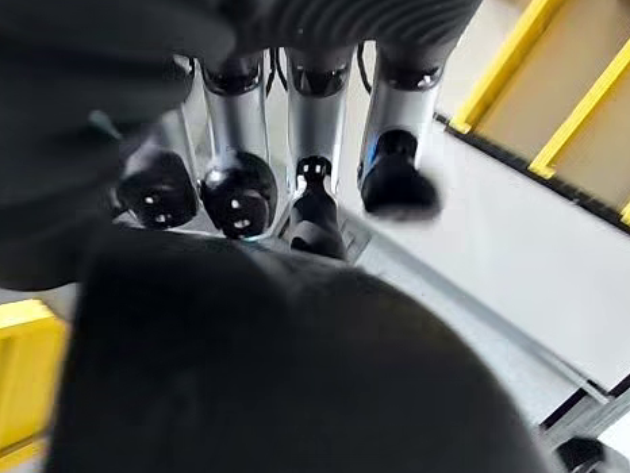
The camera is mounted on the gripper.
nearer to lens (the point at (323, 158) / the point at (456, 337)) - The point at (456, 337).
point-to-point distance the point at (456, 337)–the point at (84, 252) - 0.057 metres.
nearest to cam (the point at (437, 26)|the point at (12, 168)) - The point at (12, 168).
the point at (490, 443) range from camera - 0.049 metres.
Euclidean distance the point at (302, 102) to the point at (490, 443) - 0.100 metres.
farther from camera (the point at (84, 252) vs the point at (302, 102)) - The point at (302, 102).
